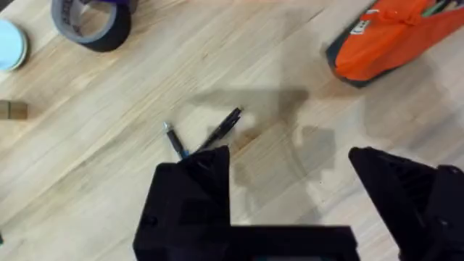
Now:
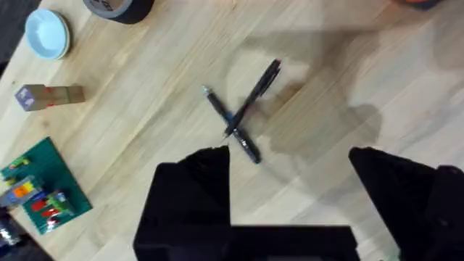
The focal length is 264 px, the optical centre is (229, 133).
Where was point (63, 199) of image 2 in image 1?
out of view
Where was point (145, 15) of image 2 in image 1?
[116, 47]
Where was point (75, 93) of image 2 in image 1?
[18, 109]
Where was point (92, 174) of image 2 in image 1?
[14, 201]
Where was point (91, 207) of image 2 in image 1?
[2, 241]
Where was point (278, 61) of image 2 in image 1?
[239, 110]
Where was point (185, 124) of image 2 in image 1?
[138, 157]
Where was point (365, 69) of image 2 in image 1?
[311, 128]
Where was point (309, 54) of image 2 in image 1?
[267, 108]
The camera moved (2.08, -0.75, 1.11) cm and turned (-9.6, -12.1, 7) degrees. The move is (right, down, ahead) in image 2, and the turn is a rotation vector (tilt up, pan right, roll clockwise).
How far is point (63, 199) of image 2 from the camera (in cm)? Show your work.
Match in image 1: out of view, so can't triangulate
Estimated depth: about 49.8 cm
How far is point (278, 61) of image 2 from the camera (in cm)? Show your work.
Match in image 1: (239, 110)
Lens distortion: small
With the camera's turn undone = (239, 110) rotated by (9.6, 12.1, -7) degrees = (291, 58)
Parallax in x = 291 - 278 = 13 px
Pixels from centre = 291 - 229 = 62 px
Depth = (focal length * move right - pixels from centre * move ahead) / parallax = (264 * 2.08 - 62 * 1.11) / 13 = (549.12 - 68.82) / 13 = 480.3 / 13 = 36.9 cm
